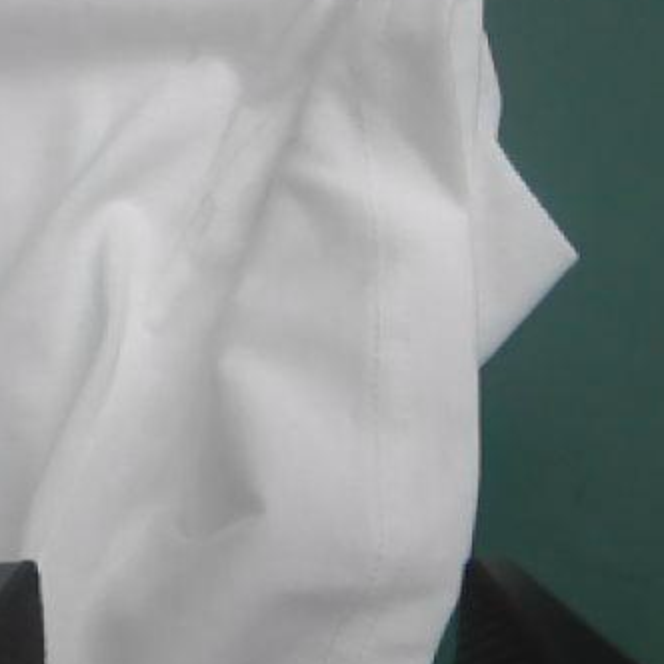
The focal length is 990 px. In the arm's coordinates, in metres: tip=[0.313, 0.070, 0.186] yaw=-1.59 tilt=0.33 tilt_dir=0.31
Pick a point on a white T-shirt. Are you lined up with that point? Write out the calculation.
White T-shirt: pixel (107, 259)
Going straight down, the gripper lands at: (287, 486)
Error right in the picture ≈ -0.044 m
Error up in the picture ≈ 0.052 m
Picture right, in the arm's axes = (cos(yaw), sin(yaw)) = (cos(-1.59), sin(-1.59)) = (-0.019, -1.000)
Picture up, in the arm's axes = (-sin(yaw), cos(yaw)) = (1.000, -0.019)
Move = error right * picture right + error up * picture up = -0.044 * (-0.019, -1.000) + 0.052 * (1.000, -0.019) = (0.053, 0.043) m
Goal = tip + move = (0.313, 0.070) + (0.053, 0.043) = (0.366, 0.113) m
Length of the move = sqrt(0.053^2 + 0.043^2) = 0.068 m
Lined up (within 0.02 m)? 0.068 >= 0.02, so no
